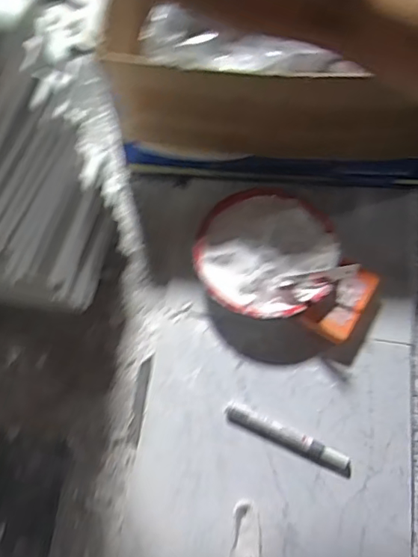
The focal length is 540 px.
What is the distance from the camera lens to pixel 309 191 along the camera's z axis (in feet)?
2.36

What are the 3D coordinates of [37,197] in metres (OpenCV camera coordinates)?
(-0.154, -0.073, 0.496)

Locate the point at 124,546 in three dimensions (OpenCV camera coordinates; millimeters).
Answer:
(-88, 280, 555)

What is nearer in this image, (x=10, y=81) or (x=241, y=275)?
(x=10, y=81)

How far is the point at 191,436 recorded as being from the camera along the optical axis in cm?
59.8

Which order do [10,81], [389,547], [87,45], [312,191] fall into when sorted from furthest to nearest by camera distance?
[87,45]
[312,191]
[389,547]
[10,81]

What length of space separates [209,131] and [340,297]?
24.5cm

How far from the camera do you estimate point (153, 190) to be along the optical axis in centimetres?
74.3

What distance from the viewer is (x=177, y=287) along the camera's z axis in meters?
0.67

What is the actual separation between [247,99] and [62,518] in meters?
0.48

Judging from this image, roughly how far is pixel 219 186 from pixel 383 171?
0.699ft

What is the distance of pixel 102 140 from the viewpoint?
0.76m

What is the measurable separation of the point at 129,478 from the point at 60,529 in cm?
8.6

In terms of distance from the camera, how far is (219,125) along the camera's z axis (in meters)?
0.61

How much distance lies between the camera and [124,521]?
564 millimetres

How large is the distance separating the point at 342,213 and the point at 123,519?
0.46 metres

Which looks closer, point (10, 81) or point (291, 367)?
point (10, 81)

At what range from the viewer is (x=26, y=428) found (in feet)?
2.03

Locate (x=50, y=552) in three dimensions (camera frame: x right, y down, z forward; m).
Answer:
(-0.164, 0.284, 0.554)

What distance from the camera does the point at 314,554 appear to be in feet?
1.78

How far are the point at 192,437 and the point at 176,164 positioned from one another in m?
0.34

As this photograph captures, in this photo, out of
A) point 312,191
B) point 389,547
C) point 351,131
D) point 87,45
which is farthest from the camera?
point 87,45

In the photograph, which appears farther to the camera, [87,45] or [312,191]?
[87,45]
